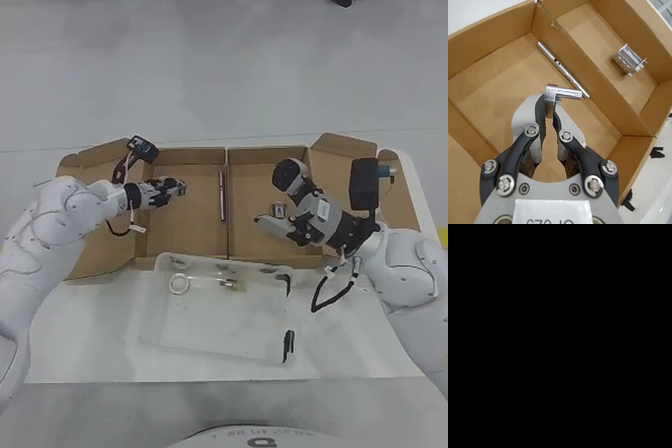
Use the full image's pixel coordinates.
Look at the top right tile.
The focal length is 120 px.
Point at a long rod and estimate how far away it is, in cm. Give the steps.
Position in the image: (563, 69)
Opposite edges: (537, 42), (588, 98)
Size in the image = sqrt((588 - 537)**2 + (98 - 42)**2) = 76 px
True size ~ 15.2 cm
Depth = focal length * true size / size in the image = 120 * 15.2 / 76 = 24.0 cm
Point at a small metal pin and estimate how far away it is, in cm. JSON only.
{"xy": [563, 94], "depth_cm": 13.1}
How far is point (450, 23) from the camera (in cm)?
21.1
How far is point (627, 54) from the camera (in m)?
0.256
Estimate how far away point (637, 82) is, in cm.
30.3
